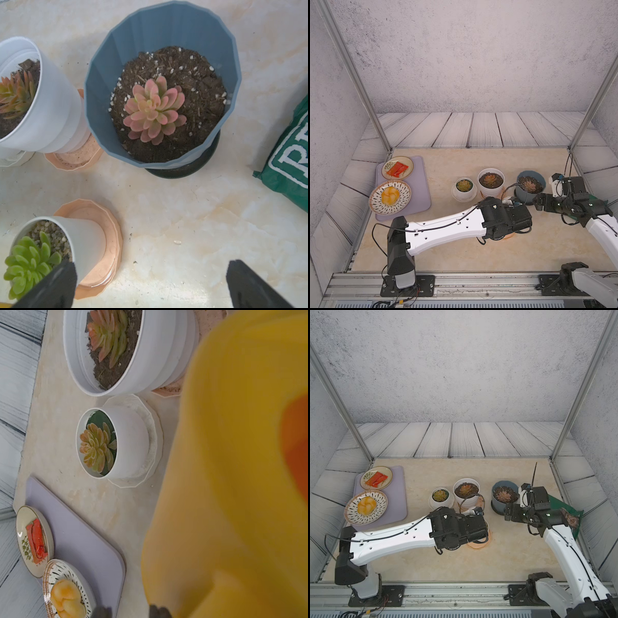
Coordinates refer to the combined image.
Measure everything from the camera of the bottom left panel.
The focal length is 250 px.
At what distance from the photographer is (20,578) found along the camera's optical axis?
2.080ft

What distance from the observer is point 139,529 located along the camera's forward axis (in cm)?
38.6

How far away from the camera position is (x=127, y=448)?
1.023 ft

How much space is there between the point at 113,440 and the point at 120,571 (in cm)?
22.3

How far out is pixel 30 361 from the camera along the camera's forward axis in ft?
1.754

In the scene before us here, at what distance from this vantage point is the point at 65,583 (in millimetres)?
504

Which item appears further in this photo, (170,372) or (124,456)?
(124,456)

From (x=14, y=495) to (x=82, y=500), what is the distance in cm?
34.2

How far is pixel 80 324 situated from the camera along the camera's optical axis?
0.274 m

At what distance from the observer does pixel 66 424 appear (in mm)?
475

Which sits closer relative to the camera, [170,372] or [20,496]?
[170,372]

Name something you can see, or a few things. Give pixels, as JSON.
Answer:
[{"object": "yellow watering can", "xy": [297, 475]}]

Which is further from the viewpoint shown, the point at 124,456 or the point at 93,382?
the point at 124,456

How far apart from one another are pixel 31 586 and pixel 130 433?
561 millimetres

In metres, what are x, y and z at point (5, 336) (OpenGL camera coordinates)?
(-0.306, 0.243, -0.481)

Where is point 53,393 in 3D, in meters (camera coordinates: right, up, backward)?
(-0.206, 0.133, -0.486)

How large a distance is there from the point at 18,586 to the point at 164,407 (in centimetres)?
60.5

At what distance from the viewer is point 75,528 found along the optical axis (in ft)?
1.598
